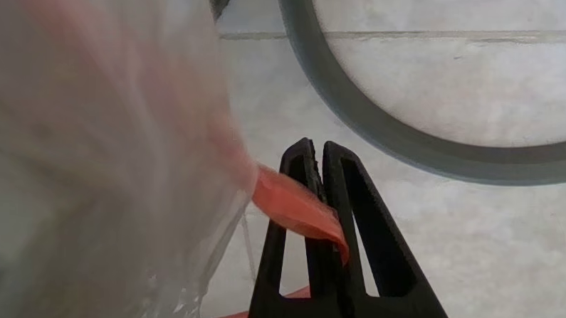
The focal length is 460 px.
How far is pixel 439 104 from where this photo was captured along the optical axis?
0.268 metres

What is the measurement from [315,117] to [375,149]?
0.044 meters

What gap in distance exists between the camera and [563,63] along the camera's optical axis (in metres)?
0.243

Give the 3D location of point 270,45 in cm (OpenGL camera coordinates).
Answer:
(-0.7, 6.5, -26.3)

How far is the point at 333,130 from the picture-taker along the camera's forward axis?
291 millimetres

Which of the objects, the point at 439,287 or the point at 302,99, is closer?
the point at 302,99

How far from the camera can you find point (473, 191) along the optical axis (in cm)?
30.3

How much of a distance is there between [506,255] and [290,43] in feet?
0.718

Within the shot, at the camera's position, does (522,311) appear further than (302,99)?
Yes

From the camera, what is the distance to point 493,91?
0.848 ft

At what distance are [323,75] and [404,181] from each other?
0.096 meters

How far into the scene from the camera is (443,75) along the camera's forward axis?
0.257 m

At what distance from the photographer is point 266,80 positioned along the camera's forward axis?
0.277 metres

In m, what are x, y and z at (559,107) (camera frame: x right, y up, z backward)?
(0.155, 0.029, -0.258)

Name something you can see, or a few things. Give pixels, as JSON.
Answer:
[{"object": "thin dark-grey ring", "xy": [396, 140]}]

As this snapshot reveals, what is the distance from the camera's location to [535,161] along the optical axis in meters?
0.277

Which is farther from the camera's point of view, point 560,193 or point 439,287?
point 439,287

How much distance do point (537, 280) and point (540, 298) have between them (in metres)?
0.022
